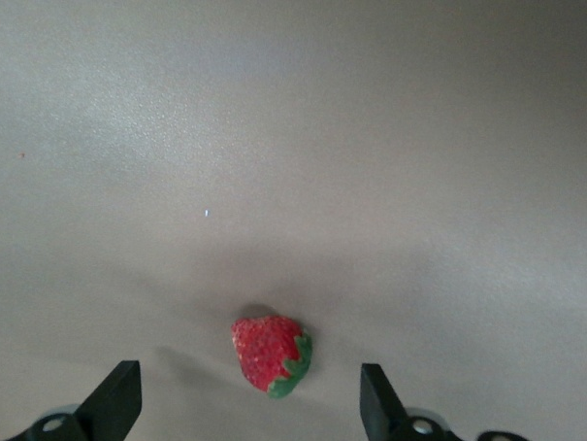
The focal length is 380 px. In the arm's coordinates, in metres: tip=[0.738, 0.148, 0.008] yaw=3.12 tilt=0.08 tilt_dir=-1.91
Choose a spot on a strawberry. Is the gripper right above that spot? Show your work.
Strawberry: pixel (273, 347)
Spot straight below the gripper: (254, 371)
Offset right in the picture ≈ 0.008 m
Offset up in the picture ≈ 0.016 m
Picture right, in the arm's axes = (cos(yaw), sin(yaw)) = (cos(3.12), sin(3.12)) = (-1.000, 0.022)
Picture up, in the arm's axes = (-sin(yaw), cos(yaw)) = (-0.022, -1.000)
Move = offset right × picture right + offset up × picture up = 0.008 × (-1.000, 0.022) + 0.016 × (-0.022, -1.000) = (-0.008, -0.016) m
New position = tip + move = (0.738, 0.148) + (-0.008, -0.016) = (0.730, 0.132) m
Length of the move = √((-0.008)² + (-0.016)²) = 0.018 m
Lined up (within 0.02 m)? 0.018 < 0.02, so yes
